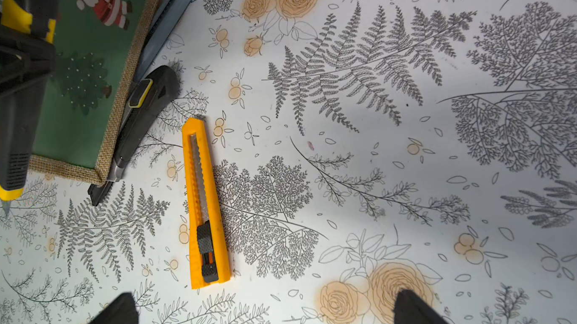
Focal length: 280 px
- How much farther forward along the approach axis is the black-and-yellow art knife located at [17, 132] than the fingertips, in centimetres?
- about 7.9 centimetres
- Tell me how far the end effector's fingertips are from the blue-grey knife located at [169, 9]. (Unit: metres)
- about 0.293 metres
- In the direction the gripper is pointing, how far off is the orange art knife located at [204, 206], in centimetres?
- about 13.9 centimetres
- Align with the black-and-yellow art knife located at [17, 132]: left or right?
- left
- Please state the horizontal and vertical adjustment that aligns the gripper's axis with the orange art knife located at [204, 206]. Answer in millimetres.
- 53 millimetres left, 68 millimetres down
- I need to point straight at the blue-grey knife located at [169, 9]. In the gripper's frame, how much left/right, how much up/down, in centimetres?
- 10.1 centimetres left, 7.5 centimetres up
